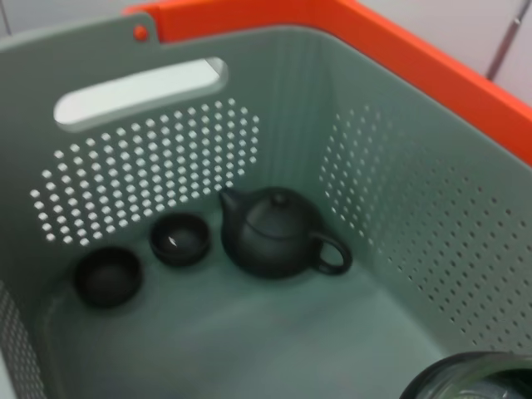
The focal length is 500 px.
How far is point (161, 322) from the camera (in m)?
0.369
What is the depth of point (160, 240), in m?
0.396
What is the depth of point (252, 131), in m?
0.391
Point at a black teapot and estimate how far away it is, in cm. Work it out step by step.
Position in the image: (274, 233)
Edge pixels: (221, 233), (330, 233)
Size in pixels = 330 - 221 = 109 px
Real size ≈ 8.6 cm
Depth = focal length * real size / size in pixels = 500 * 8.6 / 109 = 39.4 cm
